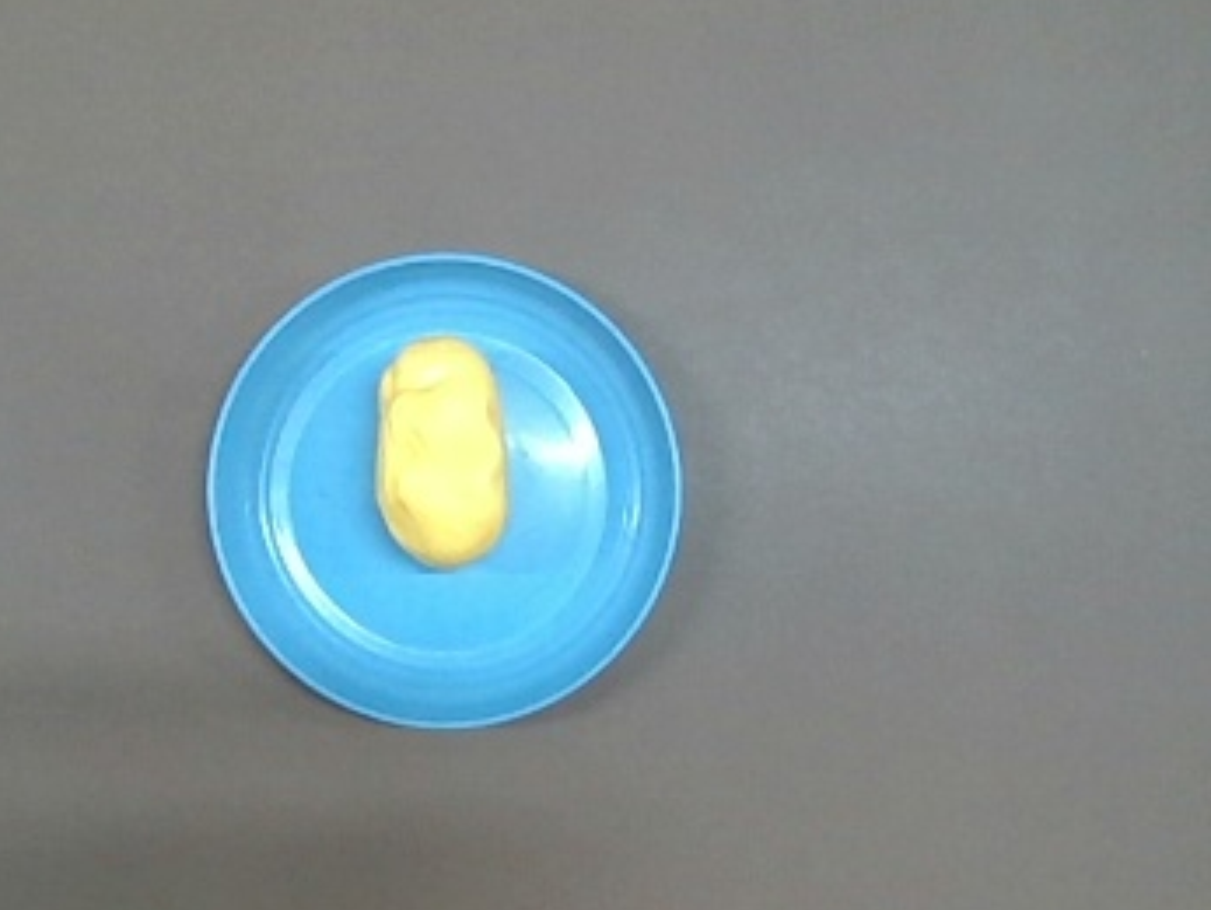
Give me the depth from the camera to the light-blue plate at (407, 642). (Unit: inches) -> About 23 in.
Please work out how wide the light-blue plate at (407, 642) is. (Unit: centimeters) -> About 20 cm.
